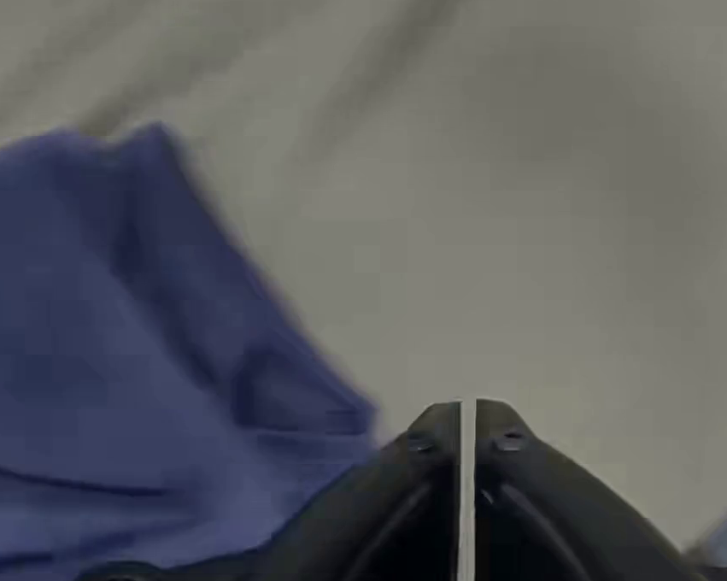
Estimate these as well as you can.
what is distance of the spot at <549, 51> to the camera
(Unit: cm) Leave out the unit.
22.3
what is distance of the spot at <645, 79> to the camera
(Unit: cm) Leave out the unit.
23.6
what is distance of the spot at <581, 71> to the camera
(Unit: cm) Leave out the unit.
22.6
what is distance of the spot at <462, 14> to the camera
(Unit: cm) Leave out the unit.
21.2
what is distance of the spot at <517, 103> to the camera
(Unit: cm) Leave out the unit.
21.8
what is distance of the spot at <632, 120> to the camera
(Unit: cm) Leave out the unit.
22.9
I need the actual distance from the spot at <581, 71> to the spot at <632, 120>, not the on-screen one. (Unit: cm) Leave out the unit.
4.1
